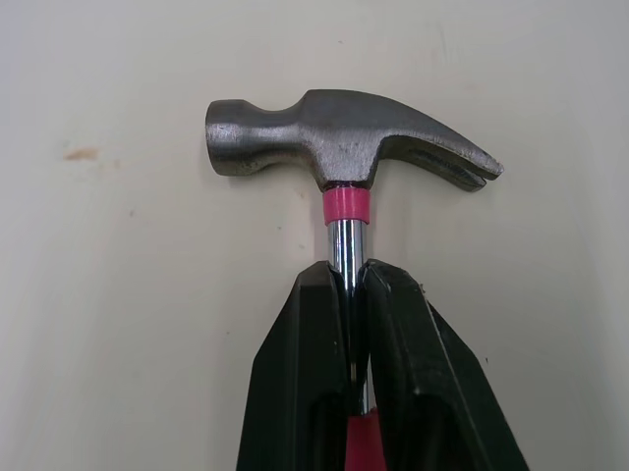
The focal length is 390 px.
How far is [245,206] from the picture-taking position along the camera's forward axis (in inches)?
4.34

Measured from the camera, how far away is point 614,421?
0.093 meters

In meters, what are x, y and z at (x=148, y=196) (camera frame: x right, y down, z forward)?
(-0.049, -0.012, 0.113)

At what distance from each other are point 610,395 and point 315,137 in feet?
0.318

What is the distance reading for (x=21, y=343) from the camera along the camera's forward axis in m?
0.106

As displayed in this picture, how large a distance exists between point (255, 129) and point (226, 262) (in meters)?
0.037

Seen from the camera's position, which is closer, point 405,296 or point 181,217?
point 405,296

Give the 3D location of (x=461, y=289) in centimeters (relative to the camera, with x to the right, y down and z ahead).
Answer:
(3.8, 1.4, 10.2)

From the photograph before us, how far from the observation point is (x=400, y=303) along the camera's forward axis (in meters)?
0.073

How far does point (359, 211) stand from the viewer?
96 millimetres

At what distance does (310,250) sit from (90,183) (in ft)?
0.228

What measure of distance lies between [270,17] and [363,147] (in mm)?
61

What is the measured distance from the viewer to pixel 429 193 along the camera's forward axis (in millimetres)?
108

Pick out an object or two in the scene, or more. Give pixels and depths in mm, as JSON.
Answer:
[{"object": "hammer", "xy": [343, 137], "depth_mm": 96}]

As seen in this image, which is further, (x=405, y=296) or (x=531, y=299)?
(x=531, y=299)

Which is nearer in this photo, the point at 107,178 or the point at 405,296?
the point at 405,296

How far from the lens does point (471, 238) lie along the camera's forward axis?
0.342ft

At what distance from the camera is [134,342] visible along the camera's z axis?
4.11 inches
